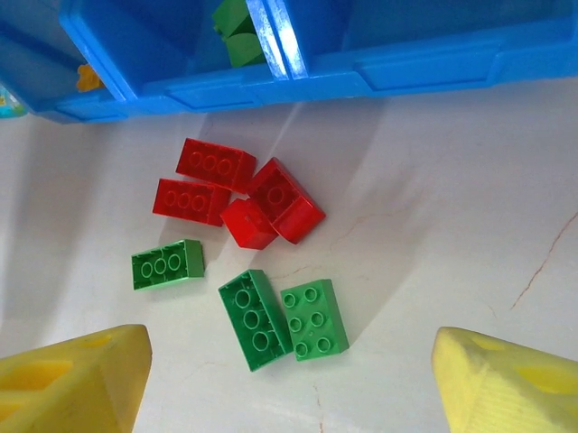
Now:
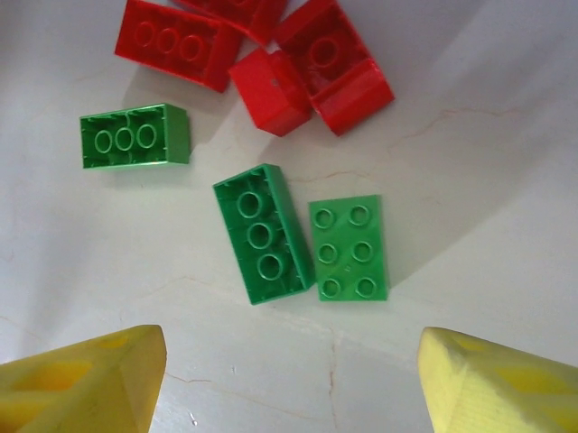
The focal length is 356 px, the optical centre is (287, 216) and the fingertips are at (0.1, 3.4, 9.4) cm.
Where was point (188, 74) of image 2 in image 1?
[197, 219]
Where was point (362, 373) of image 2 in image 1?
[342, 421]
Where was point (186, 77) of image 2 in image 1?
[196, 221]
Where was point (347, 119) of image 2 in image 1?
[298, 233]
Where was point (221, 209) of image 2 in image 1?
[225, 305]
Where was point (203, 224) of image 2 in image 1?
[217, 319]
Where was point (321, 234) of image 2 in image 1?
[289, 311]
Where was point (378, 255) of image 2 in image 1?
[329, 320]
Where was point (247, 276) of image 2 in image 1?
[247, 350]
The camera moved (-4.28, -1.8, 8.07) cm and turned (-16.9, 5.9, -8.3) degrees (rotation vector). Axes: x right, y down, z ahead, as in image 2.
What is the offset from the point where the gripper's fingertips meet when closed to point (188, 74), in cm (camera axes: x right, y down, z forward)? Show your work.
Same point in image 1: (197, 219)
Lens distortion: small
Without the rotation = (197, 219) rotated by (16.9, -5.9, 8.3) degrees = (160, 92)
Shift in x = 160 - 188 = -28 px
Pixels from centre = 160 - 287 = -127 px
Depth = (focal length · move right - pixels from centre · move ahead) / shift = (356 · (-4.28) - (-127) · 8.07) / (-28) = (-1523.68 - (-1024.89)) / (-28) = -498.79 / (-28) = 17.8 cm
Right of the camera = (x - centre x) · depth / focal length = (188 - 287) · 17.8 / 356 = -5.0 cm
Down from the camera = (y - centre y) · depth / focal length = (74 - 216) · 17.8 / 356 = -7.1 cm
Offset = (right, down, depth) - fingertips = (-5.0, -7.1, 17.8) - (0.1, 3.4, 9.4) = (-5.1, -10.5, 8.4) cm
Between the fingers? no
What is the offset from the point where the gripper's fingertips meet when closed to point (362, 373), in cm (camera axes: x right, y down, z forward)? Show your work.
Same point in image 1: (342, 421)
Lens distortion: small
Without the rotation = (342, 421) rotated by (16.9, -5.9, 8.3) degrees = (281, 300)
Shift in x = 281 - 362 = -81 px
Pixels from centre = 281 - 287 = -6 px
Depth = (focal length · move right - pixels from centre · move ahead) / shift = (356 · (-4.28) - (-6) · 8.07) / (-81) = (-1523.68 - (-48.42)) / (-81) = -1475.26 / (-81) = 18.2 cm
Right of the camera = (x - centre x) · depth / focal length = (362 - 287) · 18.2 / 356 = 3.8 cm
Down from the camera = (y - centre y) · depth / focal length = (373 - 216) · 18.2 / 356 = 8.0 cm
Offset = (right, down, depth) - fingertips = (3.8, 8.0, 18.2) - (0.1, 3.4, 9.4) = (3.7, 4.6, 8.8) cm
Between the fingers? no
